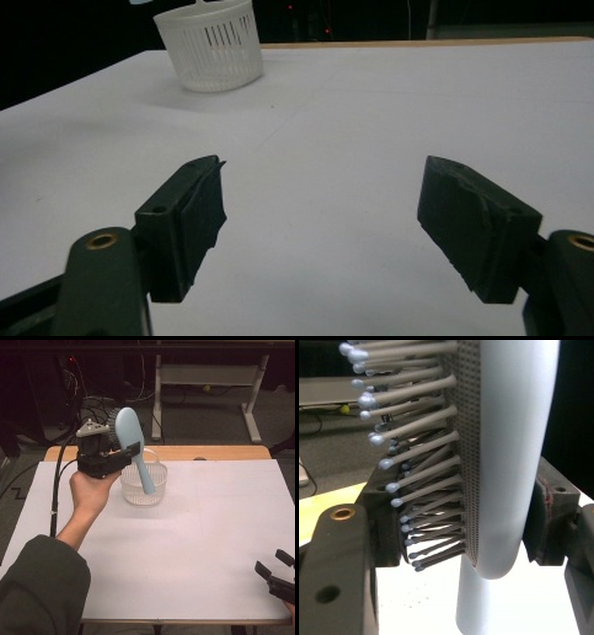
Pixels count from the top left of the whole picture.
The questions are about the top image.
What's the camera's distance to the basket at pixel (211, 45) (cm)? ~35.4 cm
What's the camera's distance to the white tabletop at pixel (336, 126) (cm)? ~28.0 cm
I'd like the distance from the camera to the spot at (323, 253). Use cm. ~17.2 cm
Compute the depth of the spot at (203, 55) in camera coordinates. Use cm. ~36.4 cm
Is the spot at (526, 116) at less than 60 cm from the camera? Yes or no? yes
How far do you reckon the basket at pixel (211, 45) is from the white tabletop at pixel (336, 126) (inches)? ~7.4 in
